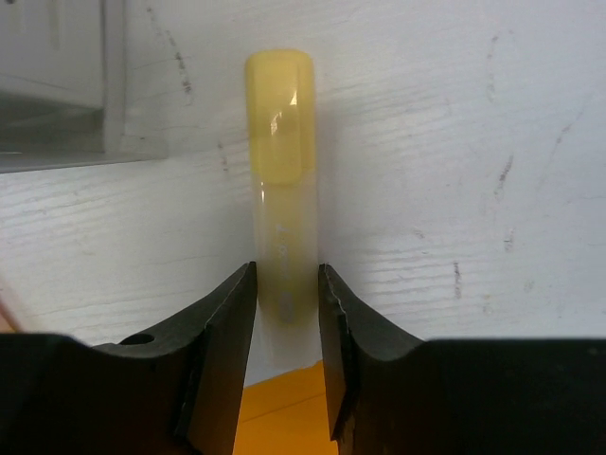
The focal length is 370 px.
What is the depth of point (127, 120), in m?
0.142
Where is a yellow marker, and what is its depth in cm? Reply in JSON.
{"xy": [280, 101], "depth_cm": 12.8}
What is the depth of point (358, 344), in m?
0.072
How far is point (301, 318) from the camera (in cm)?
14.7
